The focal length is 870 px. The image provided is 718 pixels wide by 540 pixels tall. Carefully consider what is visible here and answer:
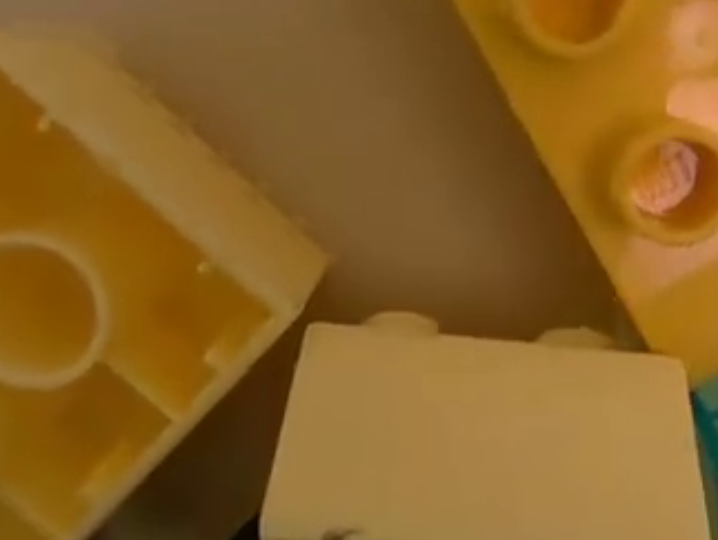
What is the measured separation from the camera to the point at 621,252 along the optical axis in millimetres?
68

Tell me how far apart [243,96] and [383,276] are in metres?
0.024

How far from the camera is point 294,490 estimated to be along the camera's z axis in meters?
0.067

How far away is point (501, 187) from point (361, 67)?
0.062ft

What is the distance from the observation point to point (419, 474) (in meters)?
0.067

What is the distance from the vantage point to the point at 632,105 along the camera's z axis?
0.065 m

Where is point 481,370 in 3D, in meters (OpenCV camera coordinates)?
(0.010, 0.008, 0.073)

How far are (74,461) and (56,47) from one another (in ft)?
0.123

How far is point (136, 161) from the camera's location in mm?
72

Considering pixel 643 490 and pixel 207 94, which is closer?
pixel 643 490

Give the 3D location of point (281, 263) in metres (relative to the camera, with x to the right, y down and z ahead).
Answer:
(-0.007, -0.001, 0.079)

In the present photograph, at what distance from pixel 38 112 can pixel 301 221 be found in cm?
2.9

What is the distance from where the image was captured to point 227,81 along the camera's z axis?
0.297 feet

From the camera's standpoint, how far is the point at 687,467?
0.217ft

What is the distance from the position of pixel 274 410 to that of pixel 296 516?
3.3 centimetres

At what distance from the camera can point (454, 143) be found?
89mm

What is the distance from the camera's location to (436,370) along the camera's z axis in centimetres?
7.3

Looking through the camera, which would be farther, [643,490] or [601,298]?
[601,298]

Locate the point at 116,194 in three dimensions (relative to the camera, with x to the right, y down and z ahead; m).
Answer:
(-0.020, -0.006, 0.075)

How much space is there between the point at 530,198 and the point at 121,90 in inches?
1.64
